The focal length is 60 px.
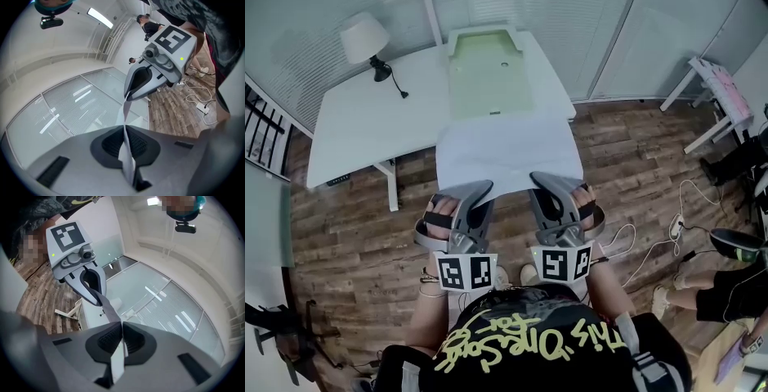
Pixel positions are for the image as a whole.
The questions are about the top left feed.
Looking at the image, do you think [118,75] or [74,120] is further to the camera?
[118,75]

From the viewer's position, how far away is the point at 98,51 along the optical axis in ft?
7.14

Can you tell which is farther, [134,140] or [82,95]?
[82,95]

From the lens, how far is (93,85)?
121.7cm

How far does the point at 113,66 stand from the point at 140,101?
235.1 centimetres

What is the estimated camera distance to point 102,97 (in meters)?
1.13

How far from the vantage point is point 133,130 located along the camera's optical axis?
0.08m

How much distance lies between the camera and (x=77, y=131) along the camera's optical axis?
536 mm

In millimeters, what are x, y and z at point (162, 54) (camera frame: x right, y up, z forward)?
(87, 96, 97)

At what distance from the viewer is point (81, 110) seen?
740 mm

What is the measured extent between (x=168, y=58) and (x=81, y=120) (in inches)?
37.72

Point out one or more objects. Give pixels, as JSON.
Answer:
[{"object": "paper", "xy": [124, 118]}]

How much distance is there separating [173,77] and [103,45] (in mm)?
3343

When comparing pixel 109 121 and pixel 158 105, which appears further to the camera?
pixel 158 105

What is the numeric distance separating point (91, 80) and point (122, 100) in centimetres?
90.1

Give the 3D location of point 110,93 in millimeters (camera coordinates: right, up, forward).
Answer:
(-303, 91, 1323)

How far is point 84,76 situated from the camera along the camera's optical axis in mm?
1247

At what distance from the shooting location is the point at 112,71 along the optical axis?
2.33 m
